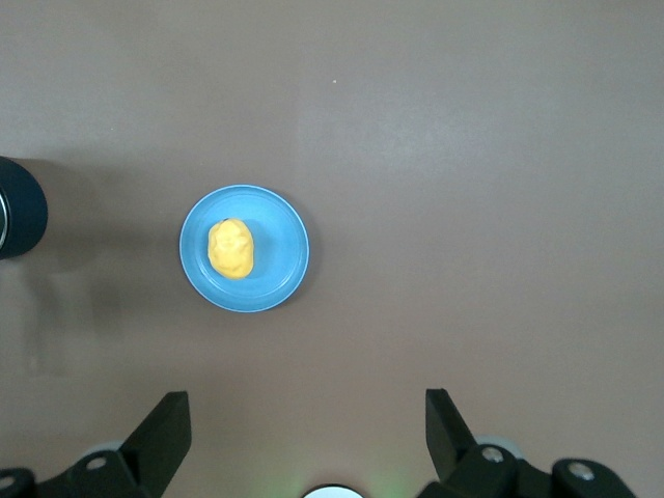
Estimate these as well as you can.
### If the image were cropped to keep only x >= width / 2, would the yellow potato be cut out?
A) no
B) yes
B

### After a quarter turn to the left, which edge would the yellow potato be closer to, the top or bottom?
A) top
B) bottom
B

